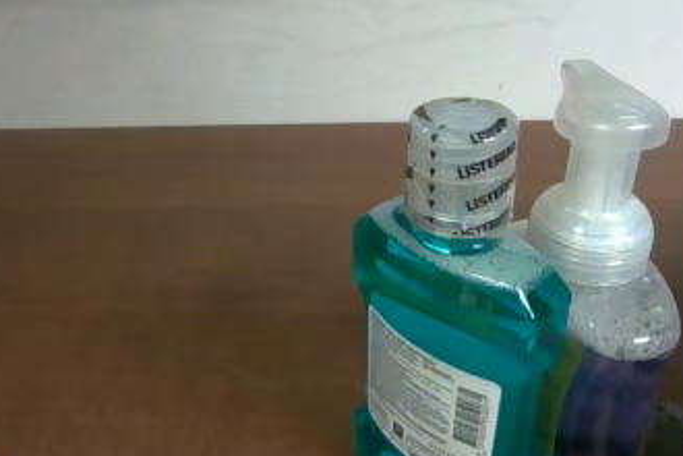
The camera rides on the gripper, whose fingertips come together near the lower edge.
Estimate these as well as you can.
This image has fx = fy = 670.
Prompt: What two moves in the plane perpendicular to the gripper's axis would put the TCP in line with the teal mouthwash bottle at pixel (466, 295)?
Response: It's 44 millimetres right and 38 millimetres down.

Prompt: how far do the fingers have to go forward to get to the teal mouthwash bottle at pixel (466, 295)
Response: The teal mouthwash bottle at pixel (466, 295): 96 millimetres.

